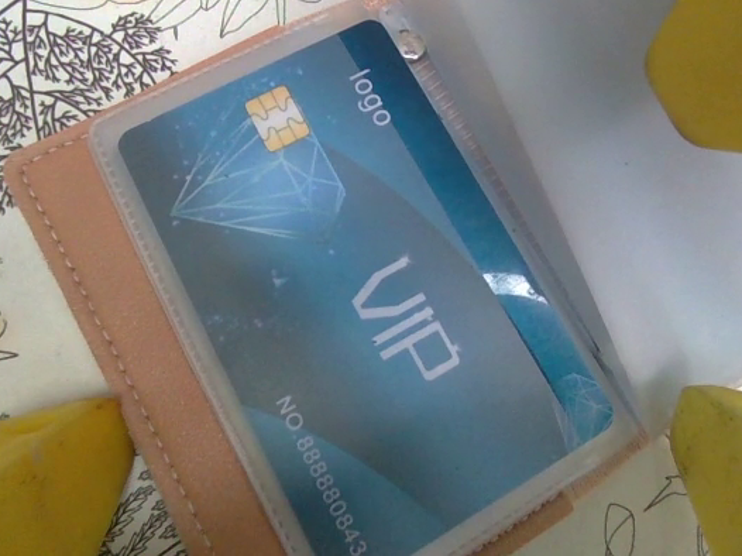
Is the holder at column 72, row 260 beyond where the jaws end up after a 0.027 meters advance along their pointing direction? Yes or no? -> no
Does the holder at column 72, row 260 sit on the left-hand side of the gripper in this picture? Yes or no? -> yes
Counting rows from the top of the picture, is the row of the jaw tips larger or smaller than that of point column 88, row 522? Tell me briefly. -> The row number is smaller for the jaw tips.
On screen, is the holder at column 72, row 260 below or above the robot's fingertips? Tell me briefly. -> In the picture, the holder at column 72, row 260 is above the robot's fingertips.
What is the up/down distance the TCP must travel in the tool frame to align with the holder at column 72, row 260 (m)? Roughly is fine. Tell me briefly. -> Offset is 0.02 meters up.
